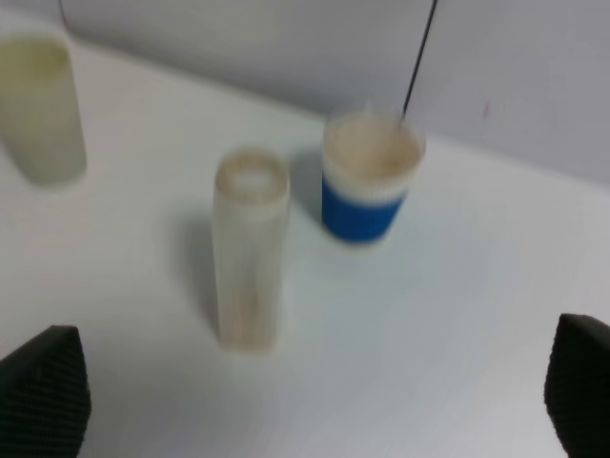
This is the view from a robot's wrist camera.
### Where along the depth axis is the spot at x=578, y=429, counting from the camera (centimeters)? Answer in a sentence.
The spot at x=578, y=429 sits 11.3 cm from the camera.

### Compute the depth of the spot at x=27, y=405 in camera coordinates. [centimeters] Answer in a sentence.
The camera sees the spot at x=27, y=405 at a depth of 9.4 cm.

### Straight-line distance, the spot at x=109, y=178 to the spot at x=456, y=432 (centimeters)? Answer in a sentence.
The vector from the spot at x=109, y=178 to the spot at x=456, y=432 has a length of 37.4 cm.

